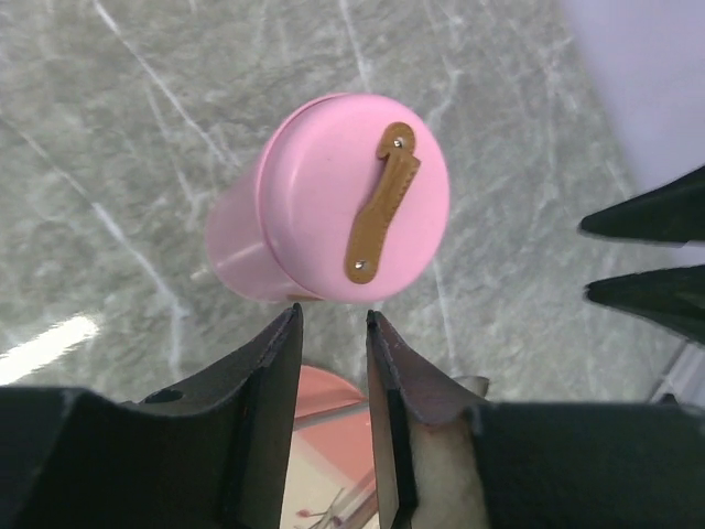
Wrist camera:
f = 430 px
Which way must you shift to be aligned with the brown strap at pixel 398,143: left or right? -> right
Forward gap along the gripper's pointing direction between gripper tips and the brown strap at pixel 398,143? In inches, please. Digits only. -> 4.0
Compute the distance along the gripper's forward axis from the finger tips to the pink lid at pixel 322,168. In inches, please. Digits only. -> 3.1
